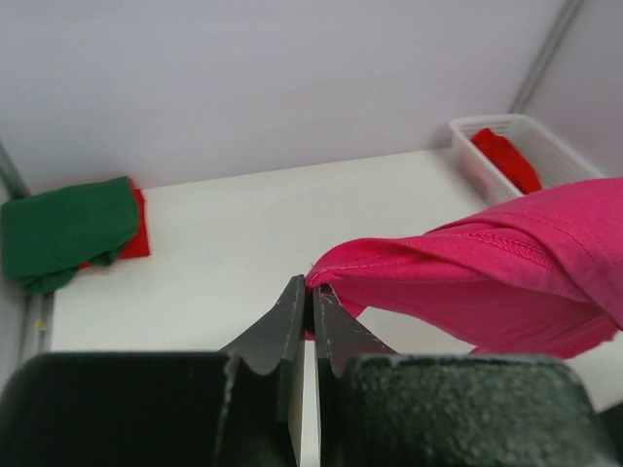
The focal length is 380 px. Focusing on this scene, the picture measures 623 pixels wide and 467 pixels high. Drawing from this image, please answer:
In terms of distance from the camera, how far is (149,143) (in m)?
0.761

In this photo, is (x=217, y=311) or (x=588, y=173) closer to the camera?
(x=217, y=311)

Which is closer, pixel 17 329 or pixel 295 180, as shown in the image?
pixel 17 329

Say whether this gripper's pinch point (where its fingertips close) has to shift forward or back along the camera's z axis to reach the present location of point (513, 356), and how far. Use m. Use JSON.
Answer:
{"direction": "back", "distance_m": 0.117}

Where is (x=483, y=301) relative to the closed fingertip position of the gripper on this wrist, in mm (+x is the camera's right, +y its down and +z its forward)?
(76, 10, 18)

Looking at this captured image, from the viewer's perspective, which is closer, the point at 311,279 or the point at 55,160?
the point at 311,279

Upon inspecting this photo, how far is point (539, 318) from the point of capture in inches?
7.09

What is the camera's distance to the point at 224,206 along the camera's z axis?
0.824 metres

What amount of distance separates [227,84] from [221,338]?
0.472 meters

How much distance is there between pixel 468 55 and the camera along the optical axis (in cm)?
87.5

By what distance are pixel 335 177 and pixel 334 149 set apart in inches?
2.88

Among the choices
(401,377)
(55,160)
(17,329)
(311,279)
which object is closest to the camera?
(401,377)

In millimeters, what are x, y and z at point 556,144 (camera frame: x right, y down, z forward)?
(614, -241, 956)

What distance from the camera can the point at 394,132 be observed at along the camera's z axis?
0.967m

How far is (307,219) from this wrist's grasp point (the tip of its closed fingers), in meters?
0.675

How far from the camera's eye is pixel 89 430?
29 mm

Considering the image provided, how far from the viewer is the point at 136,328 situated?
24.30 inches

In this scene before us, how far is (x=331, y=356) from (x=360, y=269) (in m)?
0.072

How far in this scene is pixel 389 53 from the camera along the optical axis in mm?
803

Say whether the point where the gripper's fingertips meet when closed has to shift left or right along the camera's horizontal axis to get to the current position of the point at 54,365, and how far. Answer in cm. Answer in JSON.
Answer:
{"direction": "left", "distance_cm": 2.0}

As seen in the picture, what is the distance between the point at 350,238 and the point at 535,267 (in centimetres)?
62.7

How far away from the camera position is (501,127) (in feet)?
3.395

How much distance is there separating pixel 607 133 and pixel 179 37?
92.6 centimetres

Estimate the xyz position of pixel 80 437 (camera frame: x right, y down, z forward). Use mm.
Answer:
(-18, 15, 29)

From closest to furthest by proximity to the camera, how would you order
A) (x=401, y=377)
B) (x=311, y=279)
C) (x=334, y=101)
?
(x=401, y=377) → (x=311, y=279) → (x=334, y=101)

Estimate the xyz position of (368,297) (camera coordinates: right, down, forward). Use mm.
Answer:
(22, 24, 156)

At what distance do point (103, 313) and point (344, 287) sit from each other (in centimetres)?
61.1
